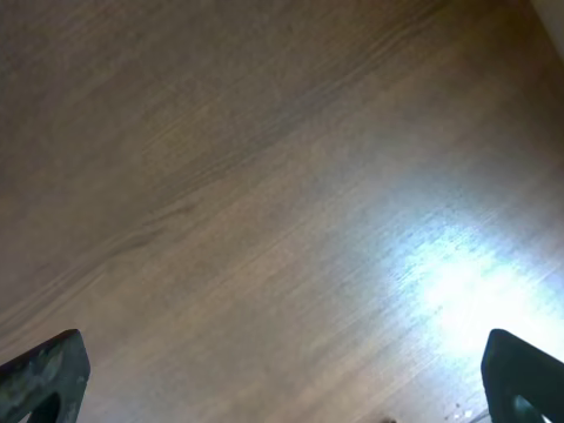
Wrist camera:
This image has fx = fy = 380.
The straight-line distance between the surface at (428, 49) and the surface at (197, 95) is 22.2 centimeters.
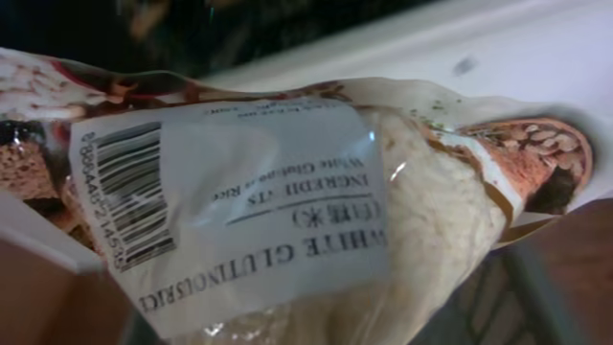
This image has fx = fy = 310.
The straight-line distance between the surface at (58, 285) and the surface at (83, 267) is 7.9 centimeters.
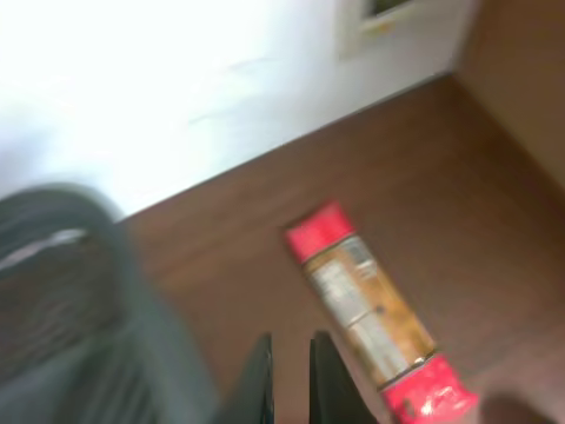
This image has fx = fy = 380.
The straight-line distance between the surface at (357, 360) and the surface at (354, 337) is 3.5 centimeters.
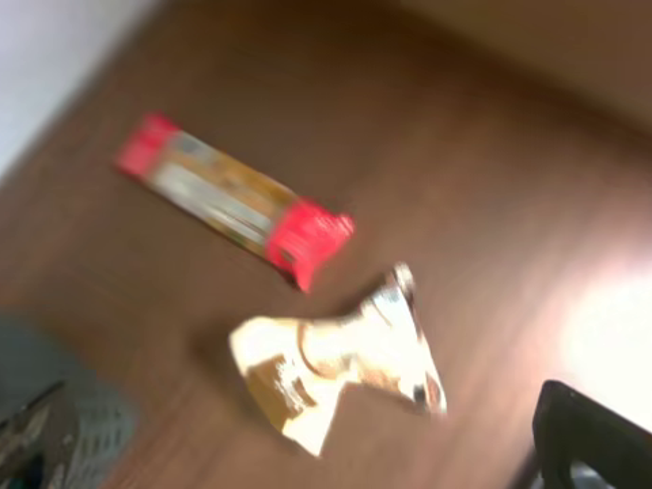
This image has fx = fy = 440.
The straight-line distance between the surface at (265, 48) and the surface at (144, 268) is 33.8 centimeters.
